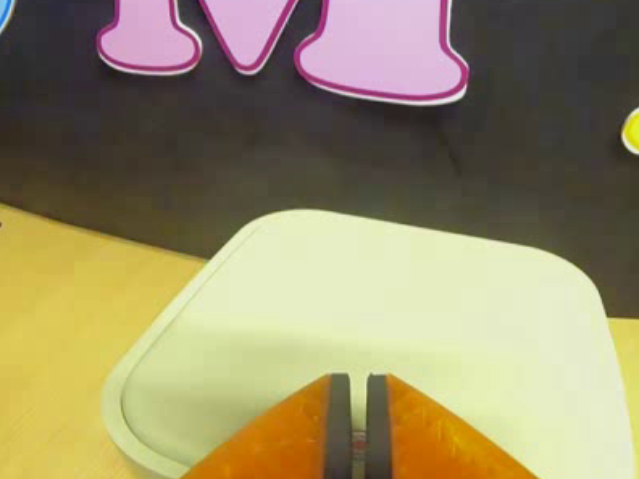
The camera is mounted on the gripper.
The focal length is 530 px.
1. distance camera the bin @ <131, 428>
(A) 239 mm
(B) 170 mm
(B) 170 mm
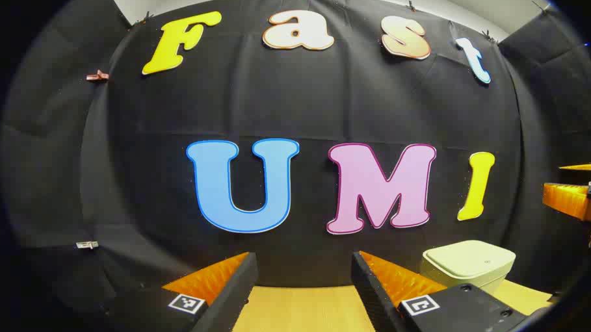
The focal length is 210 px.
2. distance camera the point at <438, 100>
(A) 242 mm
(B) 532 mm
(B) 532 mm
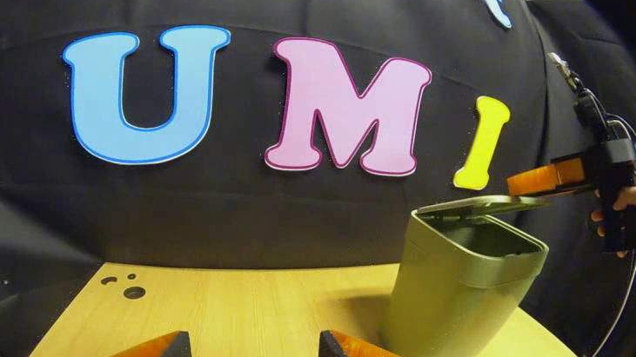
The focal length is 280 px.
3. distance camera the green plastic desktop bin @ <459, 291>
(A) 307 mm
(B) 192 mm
(A) 307 mm
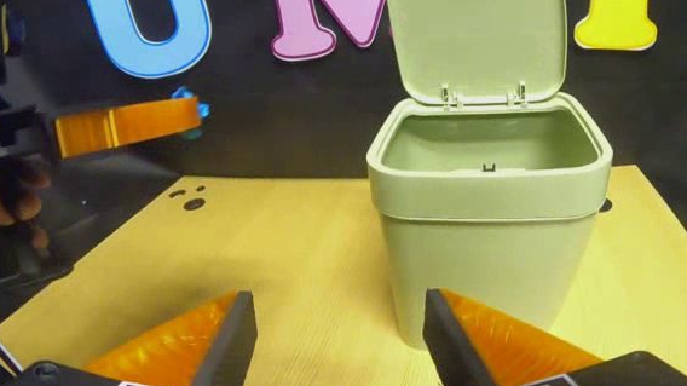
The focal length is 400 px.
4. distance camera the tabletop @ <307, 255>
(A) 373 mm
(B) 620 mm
(B) 620 mm
